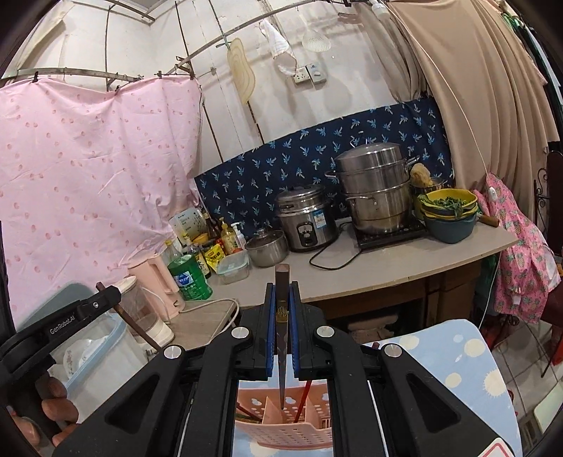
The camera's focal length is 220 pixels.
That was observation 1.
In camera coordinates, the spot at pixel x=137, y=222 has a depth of 788 mm.
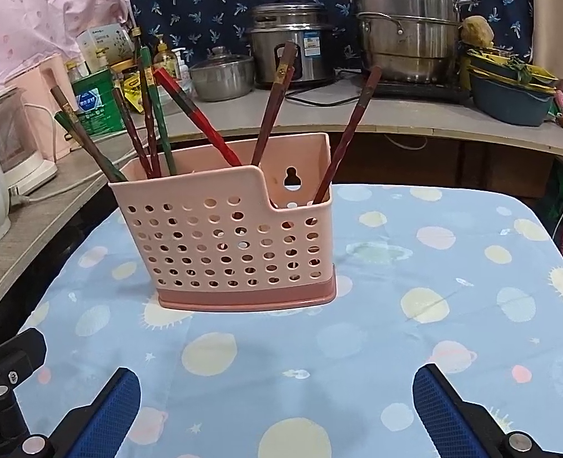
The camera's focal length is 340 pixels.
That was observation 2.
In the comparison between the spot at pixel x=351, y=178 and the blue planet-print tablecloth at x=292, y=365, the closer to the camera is the blue planet-print tablecloth at x=292, y=365.
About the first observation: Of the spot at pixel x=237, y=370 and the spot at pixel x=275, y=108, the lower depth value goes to the spot at pixel x=237, y=370.
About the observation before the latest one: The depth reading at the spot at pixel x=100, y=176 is 615 mm.
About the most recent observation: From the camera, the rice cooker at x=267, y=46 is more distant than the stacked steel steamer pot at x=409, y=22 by 196 mm.
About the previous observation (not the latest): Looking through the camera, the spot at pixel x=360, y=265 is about 715 mm away.
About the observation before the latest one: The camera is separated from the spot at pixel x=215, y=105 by 1127 mm.
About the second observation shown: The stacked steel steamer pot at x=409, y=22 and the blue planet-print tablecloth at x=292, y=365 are 783 mm apart.
